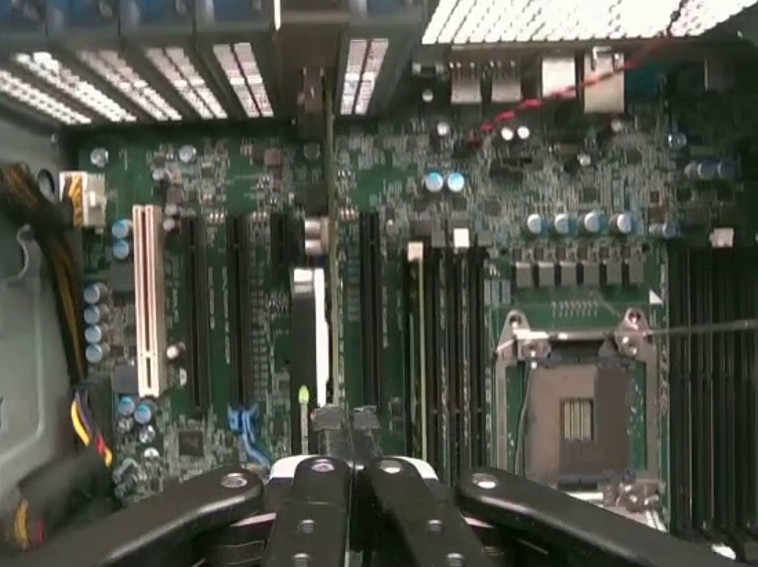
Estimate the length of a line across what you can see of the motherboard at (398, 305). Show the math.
Real size ≈ 27.0 cm
Edges: (87, 315), (667, 298)
Size in pixels = √((667 - 87)² + (315 - 298)²) = 580 px
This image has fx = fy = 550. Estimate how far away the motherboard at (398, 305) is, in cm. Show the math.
Distance from the camera = focal length × real size / size in pixels = 550 × 27.0 / 580 = 25.6 cm
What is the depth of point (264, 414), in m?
0.256
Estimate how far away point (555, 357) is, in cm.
25.1
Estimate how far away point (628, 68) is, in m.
0.239
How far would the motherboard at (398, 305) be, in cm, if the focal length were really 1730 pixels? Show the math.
Distance from the camera = focal length × real size / size in pixels = 1730 × 27.0 / 580 = 80.5 cm
